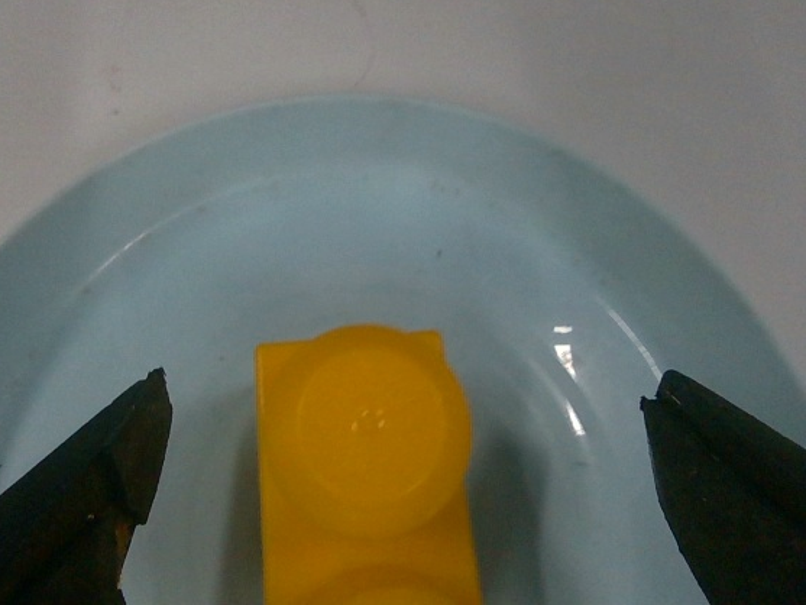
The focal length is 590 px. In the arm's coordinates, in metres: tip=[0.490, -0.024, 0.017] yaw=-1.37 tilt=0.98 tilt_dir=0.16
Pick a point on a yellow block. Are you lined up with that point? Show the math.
Yellow block: pixel (365, 468)
Spot straight below the gripper: (407, 406)
Error right in the image ≈ -0.009 m
Error up in the image ≈ -0.013 m
Image right, in the arm's axes = (cos(yaw), sin(yaw)) = (cos(-1.37), sin(-1.37)) = (0.199, -0.980)
Image up, in the arm's axes = (-sin(yaw), cos(yaw)) = (0.980, 0.199)
Move = error right × image right + error up × image up = -0.009 × (0.199, -0.980) + (-0.013) × (0.980, 0.199) = (-0.015, 0.006) m
New position = tip + move = (0.490, -0.024) + (-0.015, 0.006) = (0.475, -0.018) m
Length of the move = √((-0.015)² + 0.006²) = 0.016 m
Lined up (within 0.02 m)? 0.016 < 0.02, so yes
